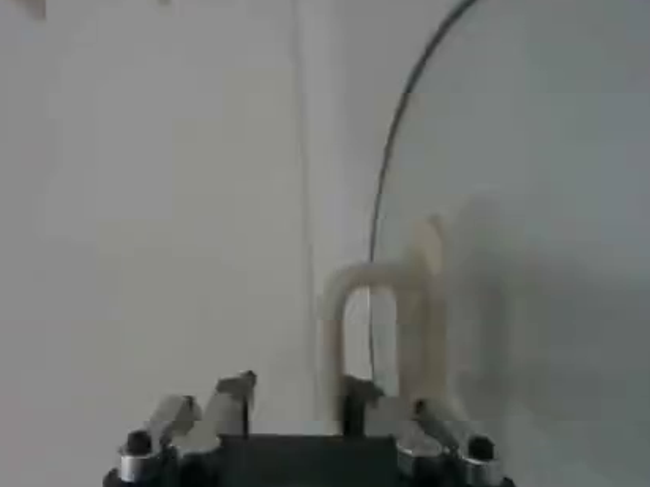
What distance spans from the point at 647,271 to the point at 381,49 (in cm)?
22.8

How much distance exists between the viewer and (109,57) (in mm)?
527

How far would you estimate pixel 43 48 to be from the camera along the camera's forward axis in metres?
0.51

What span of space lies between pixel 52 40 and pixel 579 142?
525 millimetres

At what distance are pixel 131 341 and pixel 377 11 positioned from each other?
0.42 meters

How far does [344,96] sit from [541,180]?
0.832 ft

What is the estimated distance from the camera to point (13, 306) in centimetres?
52.4

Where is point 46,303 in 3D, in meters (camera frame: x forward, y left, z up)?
(0.531, 0.301, -0.065)

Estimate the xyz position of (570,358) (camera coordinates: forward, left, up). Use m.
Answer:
(0.191, -0.085, -0.041)

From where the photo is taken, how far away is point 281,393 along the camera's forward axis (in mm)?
598

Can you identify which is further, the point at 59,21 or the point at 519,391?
the point at 59,21

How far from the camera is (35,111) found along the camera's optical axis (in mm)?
514

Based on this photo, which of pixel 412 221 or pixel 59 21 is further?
pixel 59 21

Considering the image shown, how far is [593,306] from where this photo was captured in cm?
17.7

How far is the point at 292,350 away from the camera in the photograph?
1.960 ft

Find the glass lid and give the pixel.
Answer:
(590, 204)

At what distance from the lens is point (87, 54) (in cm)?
52.2

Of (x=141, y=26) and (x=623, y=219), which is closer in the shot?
(x=623, y=219)
